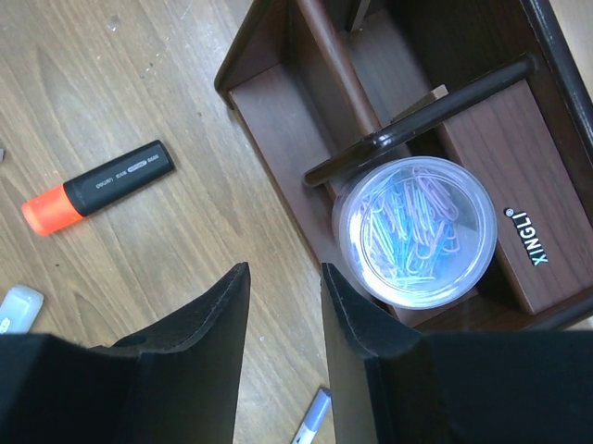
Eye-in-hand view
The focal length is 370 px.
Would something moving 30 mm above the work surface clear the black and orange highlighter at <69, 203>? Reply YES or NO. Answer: YES
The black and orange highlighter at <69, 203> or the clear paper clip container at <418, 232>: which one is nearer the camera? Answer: The clear paper clip container
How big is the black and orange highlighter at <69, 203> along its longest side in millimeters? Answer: 107 mm
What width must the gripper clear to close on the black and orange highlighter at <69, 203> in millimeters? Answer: 26 mm
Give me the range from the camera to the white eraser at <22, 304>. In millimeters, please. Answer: 256 mm
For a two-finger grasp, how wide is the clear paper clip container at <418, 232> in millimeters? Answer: 59 mm
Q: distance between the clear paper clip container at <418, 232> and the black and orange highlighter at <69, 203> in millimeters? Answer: 230 mm
